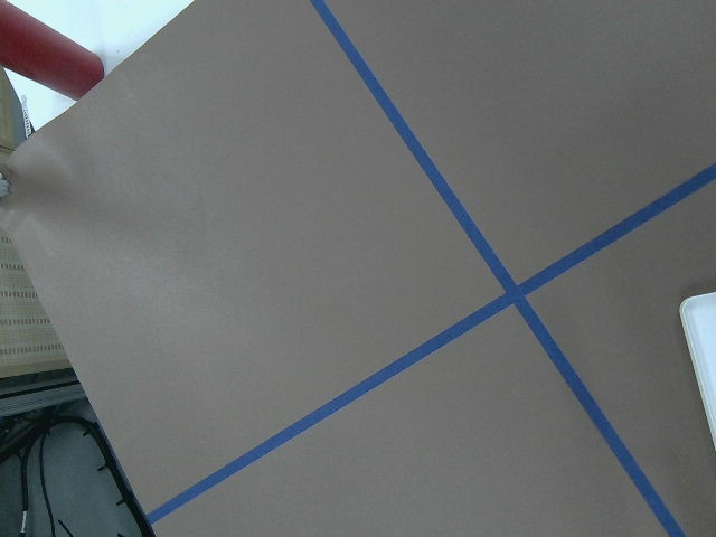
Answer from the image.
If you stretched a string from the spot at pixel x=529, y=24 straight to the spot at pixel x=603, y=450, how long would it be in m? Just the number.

0.343

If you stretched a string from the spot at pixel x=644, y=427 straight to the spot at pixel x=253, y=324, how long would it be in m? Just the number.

0.329

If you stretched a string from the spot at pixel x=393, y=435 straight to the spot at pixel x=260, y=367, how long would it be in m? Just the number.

0.133

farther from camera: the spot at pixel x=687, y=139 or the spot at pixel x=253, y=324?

spot at pixel x=253, y=324

